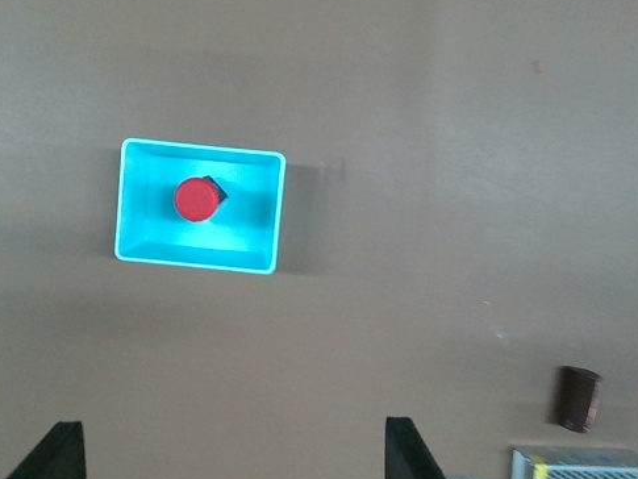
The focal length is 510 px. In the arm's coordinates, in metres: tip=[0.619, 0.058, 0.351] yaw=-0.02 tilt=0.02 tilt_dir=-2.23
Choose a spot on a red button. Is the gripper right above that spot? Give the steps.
Red button: pixel (196, 194)
Spot straight below the gripper: (263, 272)
Error right in the image ≈ -0.056 m
Error up in the image ≈ 0.071 m
Image right, in the arm's axes = (cos(yaw), sin(yaw)) = (cos(-0.02), sin(-0.02)) = (1.000, -0.020)
Image up, in the arm's axes = (-sin(yaw), cos(yaw)) = (0.020, 1.000)
Move = error right × image right + error up × image up = -0.056 × (1.000, -0.020) + 0.071 × (0.020, 1.000) = (-0.055, 0.072) m
New position = tip + move = (0.619, 0.058) + (-0.055, 0.072) = (0.564, 0.130) m
Length of the move = √((-0.055)² + 0.072²) = 0.091 m
Lined up (within 0.02 m)? 0.091 ≥ 0.02, so no
